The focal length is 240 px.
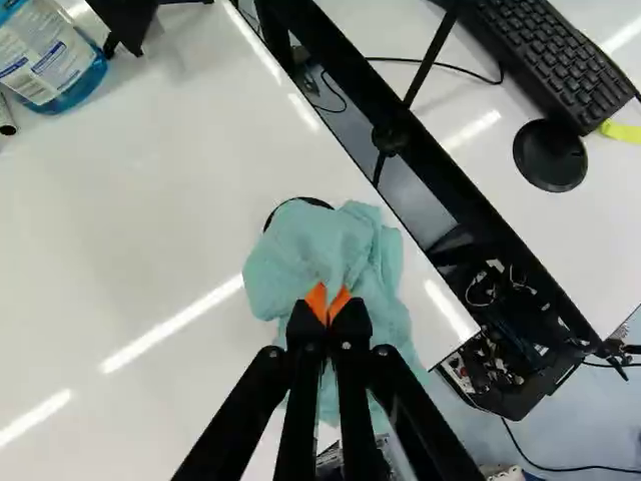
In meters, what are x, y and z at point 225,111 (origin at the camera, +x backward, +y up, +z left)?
(-0.286, 0.164, 0.123)

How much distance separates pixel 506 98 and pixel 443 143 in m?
0.10

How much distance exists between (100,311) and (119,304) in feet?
0.07

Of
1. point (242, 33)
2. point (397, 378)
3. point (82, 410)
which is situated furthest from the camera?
point (242, 33)

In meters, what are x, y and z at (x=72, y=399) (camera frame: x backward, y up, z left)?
(-0.238, -0.155, 0.265)

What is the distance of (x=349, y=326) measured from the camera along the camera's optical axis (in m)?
0.13

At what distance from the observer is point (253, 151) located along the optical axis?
10.94 inches

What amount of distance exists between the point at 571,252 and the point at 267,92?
387 millimetres

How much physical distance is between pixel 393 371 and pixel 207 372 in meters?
0.21

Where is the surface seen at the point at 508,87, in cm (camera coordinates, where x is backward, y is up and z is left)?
(-28.0, 19.2, -21.3)

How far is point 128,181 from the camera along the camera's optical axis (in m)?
0.27

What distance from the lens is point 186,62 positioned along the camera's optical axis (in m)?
0.30

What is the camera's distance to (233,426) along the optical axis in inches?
3.58

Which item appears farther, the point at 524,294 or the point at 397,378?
the point at 524,294

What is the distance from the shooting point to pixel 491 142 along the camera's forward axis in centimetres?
27.1

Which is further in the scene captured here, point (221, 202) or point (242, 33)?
point (242, 33)

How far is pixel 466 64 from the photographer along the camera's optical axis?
28.5cm

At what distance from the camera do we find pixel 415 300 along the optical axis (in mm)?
250

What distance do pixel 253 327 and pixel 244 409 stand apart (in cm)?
15.8

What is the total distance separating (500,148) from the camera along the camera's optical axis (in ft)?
0.88

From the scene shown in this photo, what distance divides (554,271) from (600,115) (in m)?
0.17

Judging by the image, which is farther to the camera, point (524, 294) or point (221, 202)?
point (524, 294)

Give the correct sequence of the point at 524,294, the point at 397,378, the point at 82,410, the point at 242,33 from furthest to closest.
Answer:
the point at 524,294 → the point at 242,33 → the point at 82,410 → the point at 397,378
